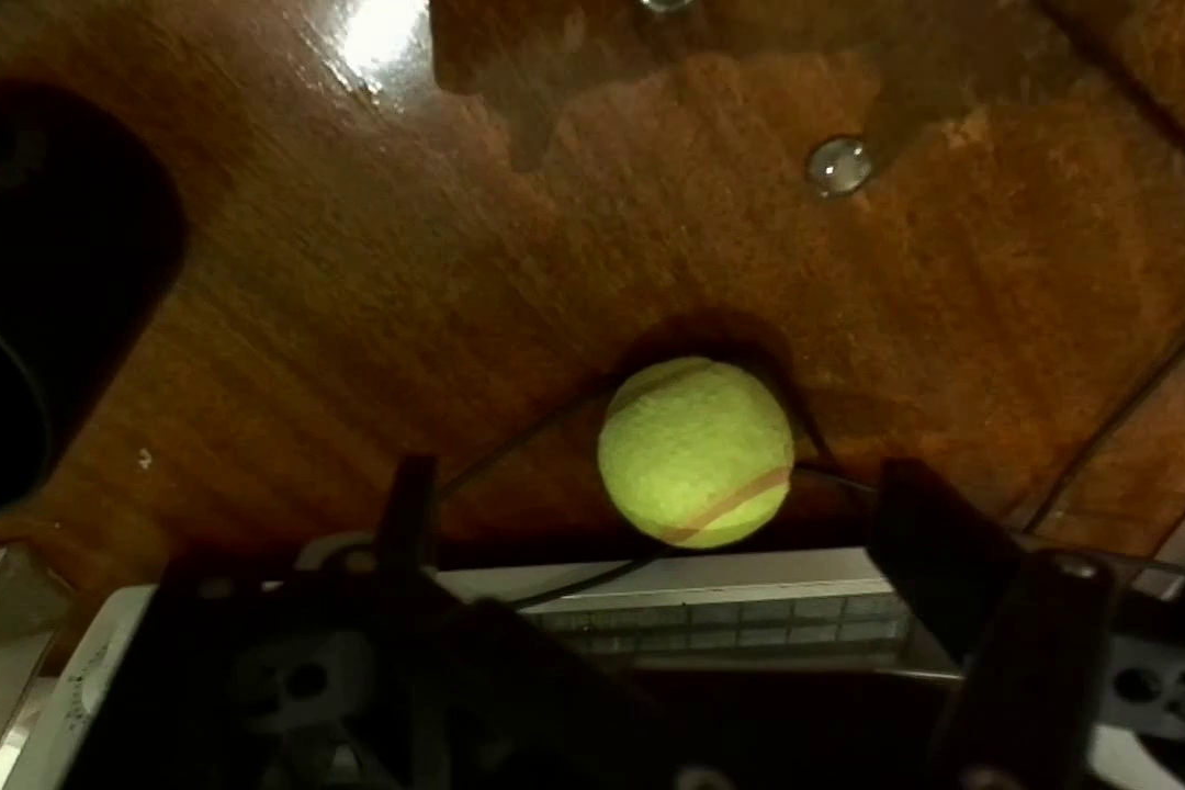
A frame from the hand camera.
from the camera's view, the ball at <698, 452> is, relative to the brown wooden worktop at <450, 273>, on the right.
The way the brown wooden worktop at <450, 273> must go, vertically in the frame, to land at the ball at <698, 452> is down.
